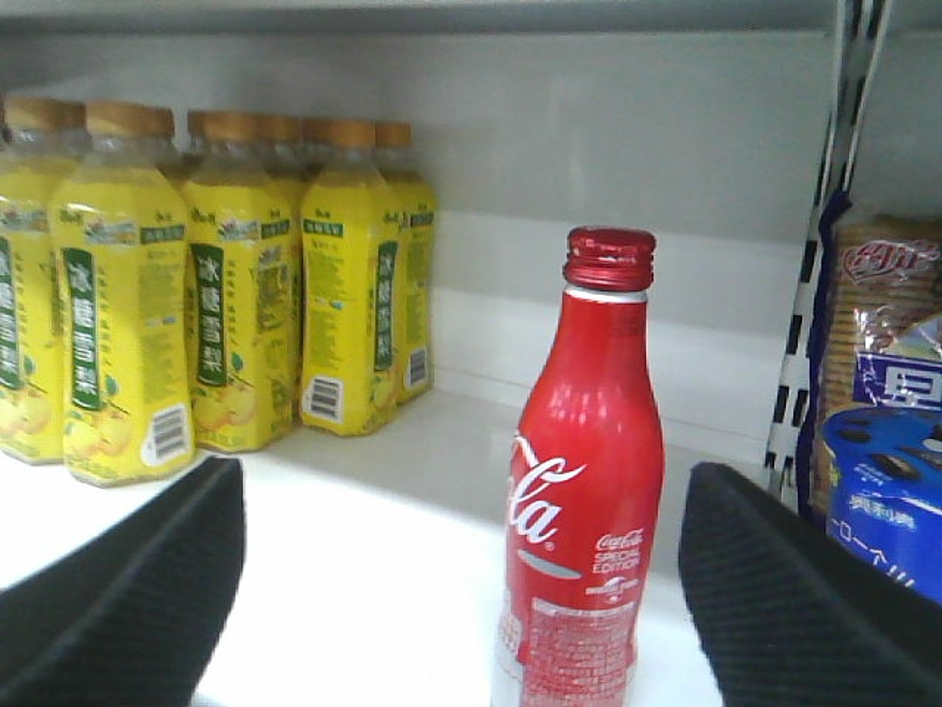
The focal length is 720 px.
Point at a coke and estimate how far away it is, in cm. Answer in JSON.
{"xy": [582, 488], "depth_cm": 22.9}
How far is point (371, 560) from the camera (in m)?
0.374
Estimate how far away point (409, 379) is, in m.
0.571
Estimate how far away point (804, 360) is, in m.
0.485
